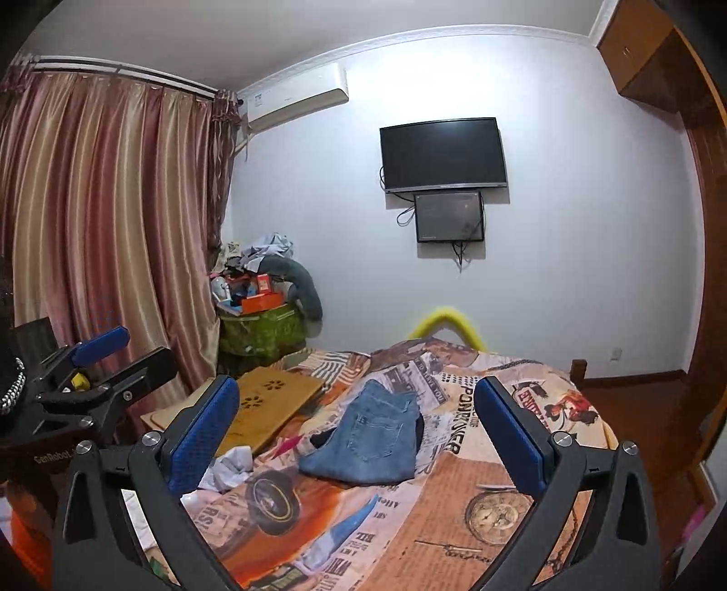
Question: camera to the bedspread at (459, 500) longer than camera to the wooden lap desk at (268, 405)? (Y/N)
Answer: N

Question: Estimate how far from the lens the spot at pixel (441, 388) is. Give it in centimeters. Digits only.
Answer: 77.4

Question: How far into the scene is the spot at pixel (578, 217), counting from the camera? Give it in centimeters. Digits only.
Answer: 120.1

Question: What is the depth value of the spot at pixel (469, 508)? Give it in centimeters. Digits only.
Answer: 34.8

